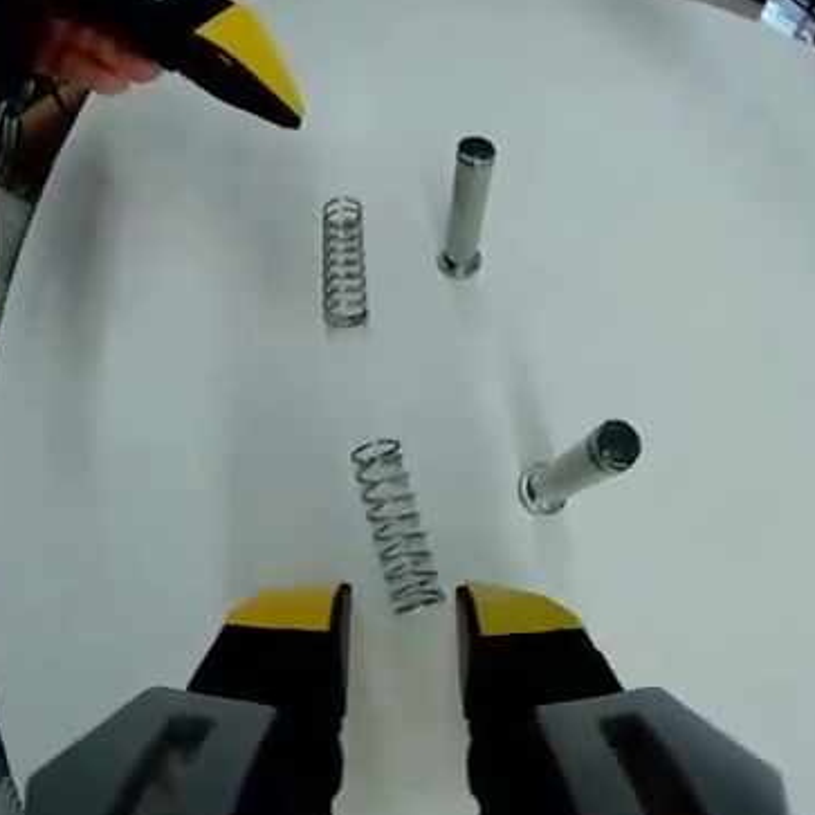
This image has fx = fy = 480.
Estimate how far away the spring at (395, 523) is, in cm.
15.3
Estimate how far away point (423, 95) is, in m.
0.24
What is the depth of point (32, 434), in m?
0.16
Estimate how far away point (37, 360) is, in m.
0.17
